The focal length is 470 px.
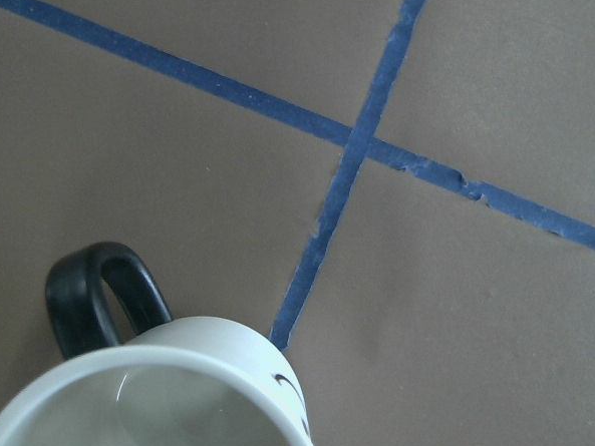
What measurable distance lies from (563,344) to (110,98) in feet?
0.756

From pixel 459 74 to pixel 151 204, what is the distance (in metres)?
0.151

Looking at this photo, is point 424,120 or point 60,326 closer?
point 60,326

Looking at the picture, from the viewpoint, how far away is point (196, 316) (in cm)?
20.6

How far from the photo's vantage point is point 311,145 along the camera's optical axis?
0.210 metres

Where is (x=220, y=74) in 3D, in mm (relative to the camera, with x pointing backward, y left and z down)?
(-210, 35, -67)

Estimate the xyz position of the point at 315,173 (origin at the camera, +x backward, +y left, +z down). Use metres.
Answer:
(-0.209, -0.008, -0.022)

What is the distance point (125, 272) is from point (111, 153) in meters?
0.061

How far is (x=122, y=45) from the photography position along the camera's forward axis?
0.685 feet

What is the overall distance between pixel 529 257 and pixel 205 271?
145 mm

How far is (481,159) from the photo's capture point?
21.1 centimetres

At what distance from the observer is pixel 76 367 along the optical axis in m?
0.127

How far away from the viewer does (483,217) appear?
0.210 metres

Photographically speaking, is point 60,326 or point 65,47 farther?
point 65,47

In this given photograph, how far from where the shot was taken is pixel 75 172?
0.677ft

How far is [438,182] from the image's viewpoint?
0.210 metres

